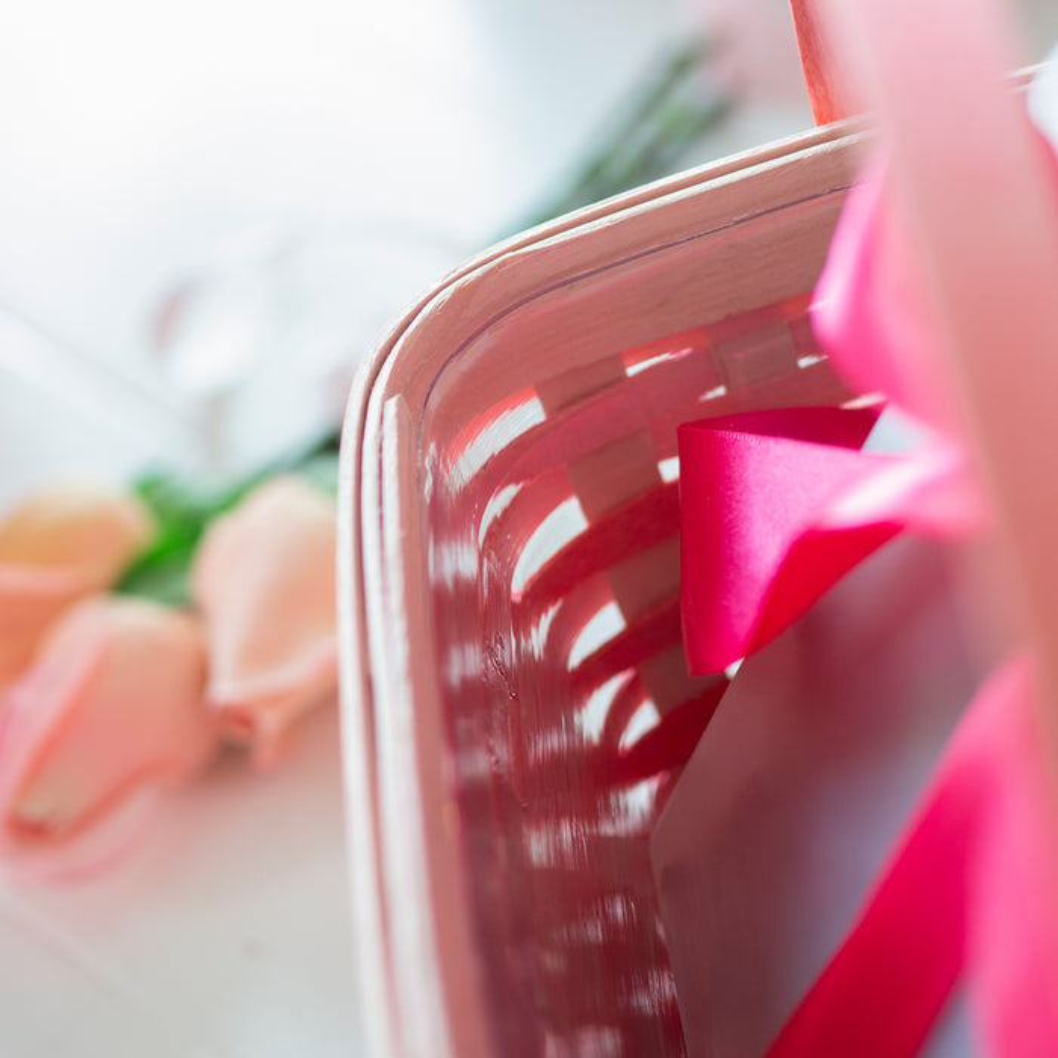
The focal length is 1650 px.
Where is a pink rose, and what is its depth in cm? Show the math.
Pixel: (268, 611)
Opposite edges: (259, 762), (277, 478)
Size in the image = sqrt((277 - 259)^2 + (762 - 478)^2) = 285 px
True size: about 5.5 cm
Depth = focal length * true size / size in the image = 1650 * 5.5 / 285 = 31.8 cm
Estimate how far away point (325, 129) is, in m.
0.450
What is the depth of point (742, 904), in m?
0.212
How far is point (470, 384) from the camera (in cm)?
20.6
